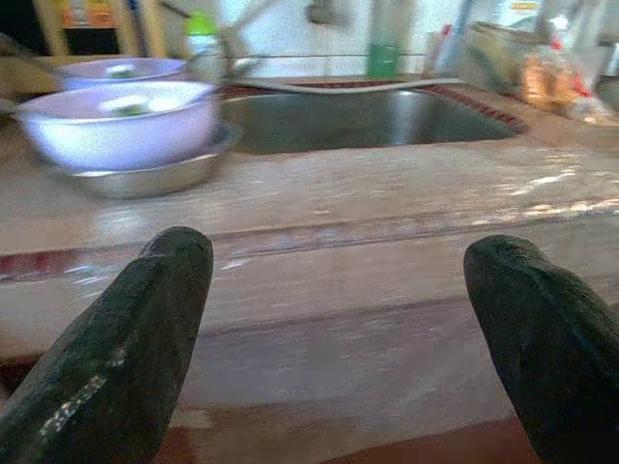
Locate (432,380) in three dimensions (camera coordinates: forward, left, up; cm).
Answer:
(42.7, -13.3, -16.4)

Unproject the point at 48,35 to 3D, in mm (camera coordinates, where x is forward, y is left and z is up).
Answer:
(494, 333, 248)

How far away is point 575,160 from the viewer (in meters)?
0.38

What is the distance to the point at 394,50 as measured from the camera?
2.327 ft

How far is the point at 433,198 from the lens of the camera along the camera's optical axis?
30.4 centimetres

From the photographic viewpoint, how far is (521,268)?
7.8 centimetres

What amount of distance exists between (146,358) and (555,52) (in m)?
0.69

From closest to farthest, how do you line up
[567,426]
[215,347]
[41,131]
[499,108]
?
[567,426] < [41,131] < [215,347] < [499,108]

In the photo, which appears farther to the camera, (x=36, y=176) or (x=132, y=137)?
(x=36, y=176)

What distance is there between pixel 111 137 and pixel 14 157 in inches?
7.84

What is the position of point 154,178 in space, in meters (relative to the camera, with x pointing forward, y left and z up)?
(0.288, 0.117, 0.039)

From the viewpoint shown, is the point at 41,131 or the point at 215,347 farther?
the point at 215,347

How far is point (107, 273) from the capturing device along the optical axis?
243mm

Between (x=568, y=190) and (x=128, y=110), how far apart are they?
1.298ft

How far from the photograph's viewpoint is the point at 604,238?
0.31 meters

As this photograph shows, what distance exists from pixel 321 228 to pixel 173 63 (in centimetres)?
35.1

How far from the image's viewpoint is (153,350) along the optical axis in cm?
6.7

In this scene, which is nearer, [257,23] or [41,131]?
[41,131]

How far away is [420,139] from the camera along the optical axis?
721 mm

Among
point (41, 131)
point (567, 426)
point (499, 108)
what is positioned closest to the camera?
point (567, 426)

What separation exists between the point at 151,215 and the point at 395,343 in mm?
230

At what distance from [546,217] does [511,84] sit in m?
0.45

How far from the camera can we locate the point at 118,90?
0.37m
